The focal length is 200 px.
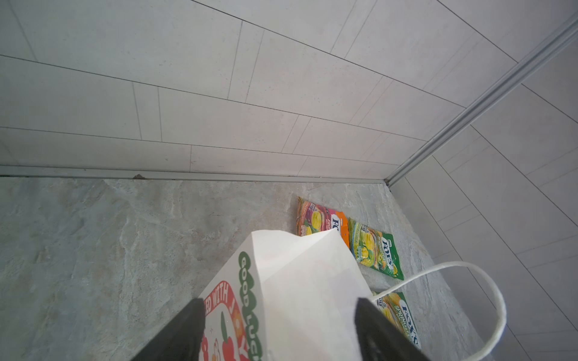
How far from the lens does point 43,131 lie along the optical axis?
360mm

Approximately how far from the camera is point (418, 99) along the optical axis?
552 mm

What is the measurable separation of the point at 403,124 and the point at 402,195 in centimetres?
32.1

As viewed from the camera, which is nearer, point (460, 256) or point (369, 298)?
point (369, 298)

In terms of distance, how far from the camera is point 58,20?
261mm

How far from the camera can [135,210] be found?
413mm

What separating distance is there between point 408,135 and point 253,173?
530mm

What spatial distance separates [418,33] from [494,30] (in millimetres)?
197

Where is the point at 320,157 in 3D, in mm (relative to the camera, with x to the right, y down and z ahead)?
(129, -103, 637)

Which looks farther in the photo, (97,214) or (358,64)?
(358,64)

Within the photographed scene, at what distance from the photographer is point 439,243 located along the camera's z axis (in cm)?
72.2

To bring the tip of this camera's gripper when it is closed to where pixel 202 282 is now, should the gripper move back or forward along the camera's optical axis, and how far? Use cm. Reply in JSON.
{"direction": "forward", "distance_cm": 29.5}

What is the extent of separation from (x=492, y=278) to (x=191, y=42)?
3.120ft

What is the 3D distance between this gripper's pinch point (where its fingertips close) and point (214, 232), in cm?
38.6

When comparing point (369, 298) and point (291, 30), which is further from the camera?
point (291, 30)

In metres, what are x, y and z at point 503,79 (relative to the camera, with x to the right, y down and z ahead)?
(0.628, -0.296, 0.566)

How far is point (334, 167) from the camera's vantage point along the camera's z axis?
708 mm

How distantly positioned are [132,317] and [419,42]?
722 millimetres

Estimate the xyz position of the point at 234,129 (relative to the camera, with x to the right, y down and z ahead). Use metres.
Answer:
(-0.105, -0.136, 0.470)

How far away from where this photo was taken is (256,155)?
1.821 ft

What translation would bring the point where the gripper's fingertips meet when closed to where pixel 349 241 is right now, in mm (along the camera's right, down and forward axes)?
(198, 79, 471)

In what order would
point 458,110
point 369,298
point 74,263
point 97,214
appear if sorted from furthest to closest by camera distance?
1. point 458,110
2. point 97,214
3. point 74,263
4. point 369,298

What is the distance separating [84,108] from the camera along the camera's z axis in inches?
13.74

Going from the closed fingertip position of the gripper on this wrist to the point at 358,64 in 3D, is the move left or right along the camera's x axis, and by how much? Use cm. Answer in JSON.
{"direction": "right", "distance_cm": 16.8}

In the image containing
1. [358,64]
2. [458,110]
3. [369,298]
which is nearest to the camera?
[369,298]

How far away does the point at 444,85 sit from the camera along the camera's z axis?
0.533 metres

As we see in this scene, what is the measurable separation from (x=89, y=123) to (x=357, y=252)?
651 millimetres
